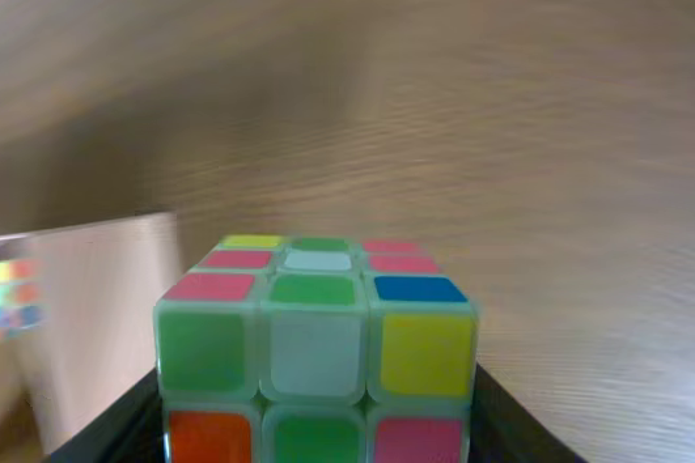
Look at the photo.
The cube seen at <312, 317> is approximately 0.017 m in width.
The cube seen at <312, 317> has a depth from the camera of 0.070 m.
